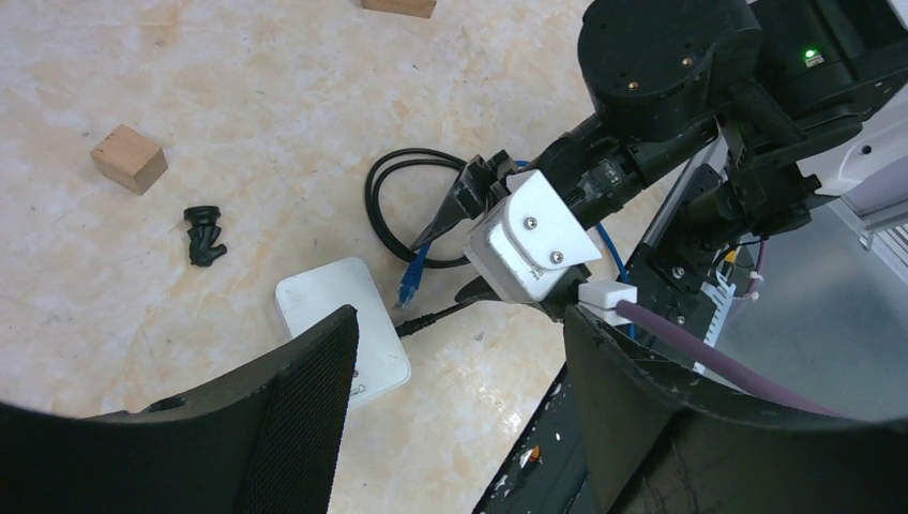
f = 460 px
Prompt: How far is the wooden cube at (x=127, y=155) beyond where the jaws currently end, along the gripper axis (metres)?
Response: The wooden cube at (x=127, y=155) is 0.169 meters ahead.

Prompt: Compared with the jaws, is the wooden cube at (x=127, y=155) on the left or the right?
Response: Looks like left.

